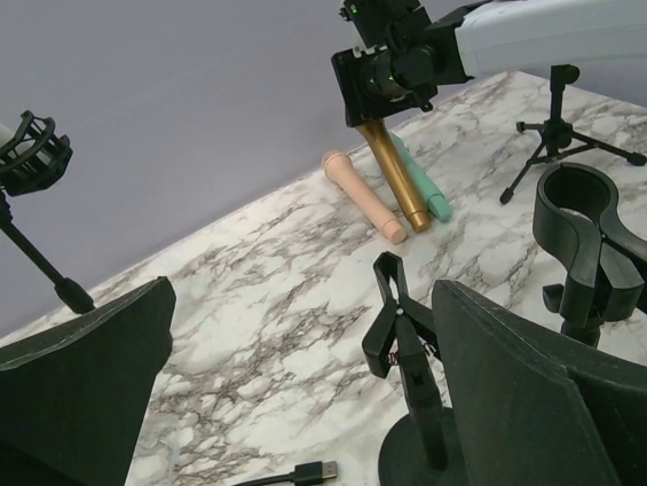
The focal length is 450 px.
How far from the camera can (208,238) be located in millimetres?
745

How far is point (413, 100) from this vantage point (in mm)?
611

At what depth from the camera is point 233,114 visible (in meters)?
0.70

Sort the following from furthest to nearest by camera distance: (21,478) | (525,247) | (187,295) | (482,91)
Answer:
(482,91) > (187,295) > (525,247) > (21,478)

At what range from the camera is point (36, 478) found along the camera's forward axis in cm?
7.8

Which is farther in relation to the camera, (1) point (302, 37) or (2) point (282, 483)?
(1) point (302, 37)

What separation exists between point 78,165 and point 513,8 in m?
0.58

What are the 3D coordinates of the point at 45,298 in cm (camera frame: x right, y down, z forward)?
(-44.4, 8.9, 71.2)

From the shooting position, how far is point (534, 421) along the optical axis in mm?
81

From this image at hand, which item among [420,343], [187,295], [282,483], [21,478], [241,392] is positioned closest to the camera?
[21,478]

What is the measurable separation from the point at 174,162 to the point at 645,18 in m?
0.61

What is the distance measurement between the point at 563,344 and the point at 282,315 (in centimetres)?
50.6

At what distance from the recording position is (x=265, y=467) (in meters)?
0.44

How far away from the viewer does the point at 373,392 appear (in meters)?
0.47

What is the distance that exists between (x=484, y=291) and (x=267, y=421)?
286 millimetres

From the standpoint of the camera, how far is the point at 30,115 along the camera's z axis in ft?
1.44

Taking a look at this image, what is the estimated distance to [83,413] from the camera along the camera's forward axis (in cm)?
9.3

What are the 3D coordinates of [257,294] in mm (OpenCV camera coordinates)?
(-92, 70, 622)

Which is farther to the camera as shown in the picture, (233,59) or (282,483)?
(233,59)

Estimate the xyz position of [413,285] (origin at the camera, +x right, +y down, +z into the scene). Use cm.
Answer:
(11.3, 5.3, 56.0)

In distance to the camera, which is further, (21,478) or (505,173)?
(505,173)

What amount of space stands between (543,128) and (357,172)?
0.28 metres

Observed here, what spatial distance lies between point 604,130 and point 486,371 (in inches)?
28.82
